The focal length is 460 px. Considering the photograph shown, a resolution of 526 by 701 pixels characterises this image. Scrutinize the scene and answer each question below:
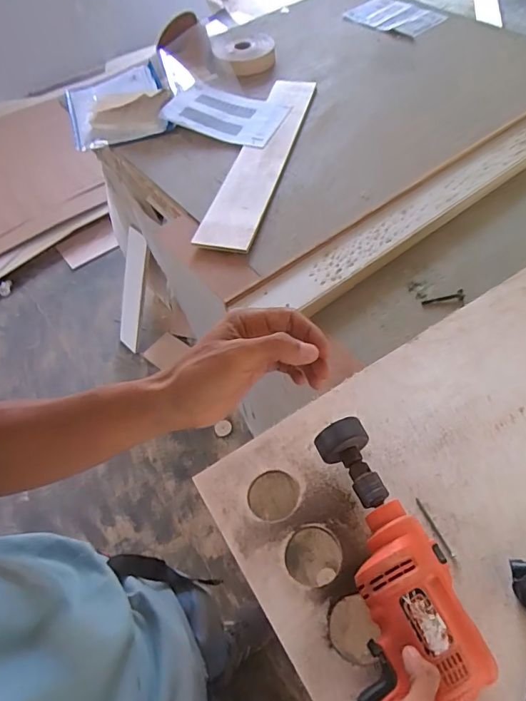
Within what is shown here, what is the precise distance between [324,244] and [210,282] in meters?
0.243

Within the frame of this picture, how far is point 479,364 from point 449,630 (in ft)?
1.176

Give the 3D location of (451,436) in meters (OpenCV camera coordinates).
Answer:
(0.247, 0.112, 0.580)

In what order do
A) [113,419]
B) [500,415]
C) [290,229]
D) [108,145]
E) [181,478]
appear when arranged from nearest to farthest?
[113,419]
[500,415]
[290,229]
[108,145]
[181,478]

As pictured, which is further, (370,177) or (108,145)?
(108,145)

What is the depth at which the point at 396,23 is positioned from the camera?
54.51 inches

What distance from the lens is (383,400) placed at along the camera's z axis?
0.619 meters

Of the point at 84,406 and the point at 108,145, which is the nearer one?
the point at 84,406

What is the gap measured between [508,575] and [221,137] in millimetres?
1079

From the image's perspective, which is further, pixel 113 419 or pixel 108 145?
pixel 108 145

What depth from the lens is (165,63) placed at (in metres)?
1.307

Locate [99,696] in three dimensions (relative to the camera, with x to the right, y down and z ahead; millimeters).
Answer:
(-117, 251, 339)

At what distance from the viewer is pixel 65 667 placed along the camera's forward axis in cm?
32.7

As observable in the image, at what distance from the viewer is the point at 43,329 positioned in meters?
1.874

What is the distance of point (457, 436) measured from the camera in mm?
578

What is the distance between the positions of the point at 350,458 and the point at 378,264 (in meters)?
0.434

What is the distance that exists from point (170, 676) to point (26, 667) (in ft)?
0.593

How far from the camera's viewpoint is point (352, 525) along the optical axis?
532 mm

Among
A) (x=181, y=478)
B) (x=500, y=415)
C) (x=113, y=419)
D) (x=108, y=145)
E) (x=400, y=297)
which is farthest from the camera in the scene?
(x=181, y=478)

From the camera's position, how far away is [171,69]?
1.303m

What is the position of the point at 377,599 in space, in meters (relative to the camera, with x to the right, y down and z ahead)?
(0.110, 0.239, 0.431)

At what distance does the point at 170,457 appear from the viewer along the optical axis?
150.3 centimetres

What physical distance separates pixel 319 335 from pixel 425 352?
13.44 inches
